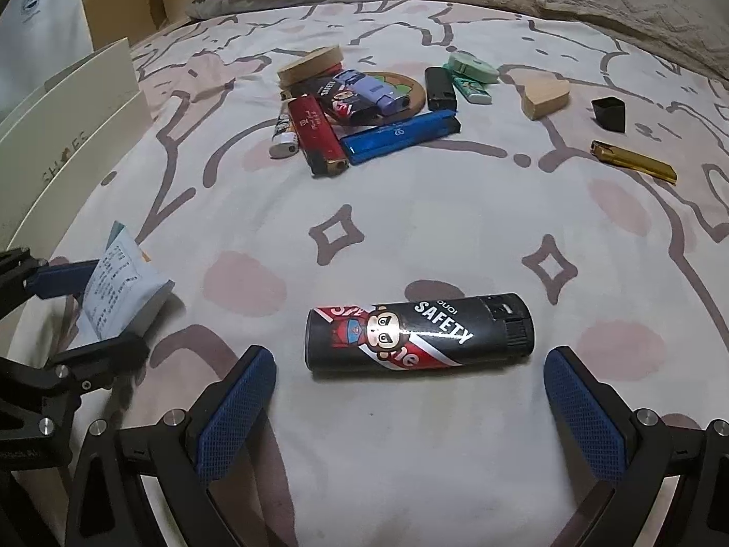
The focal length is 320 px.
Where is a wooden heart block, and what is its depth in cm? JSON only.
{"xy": [547, 94], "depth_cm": 22.3}
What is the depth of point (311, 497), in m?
0.079
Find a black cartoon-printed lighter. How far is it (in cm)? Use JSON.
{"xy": [419, 333], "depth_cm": 10.5}
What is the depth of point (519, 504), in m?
0.077
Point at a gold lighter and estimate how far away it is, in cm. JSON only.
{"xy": [634, 161], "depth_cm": 18.5}
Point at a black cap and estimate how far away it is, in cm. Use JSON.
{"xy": [609, 113], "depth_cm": 21.5}
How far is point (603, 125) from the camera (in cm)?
22.7
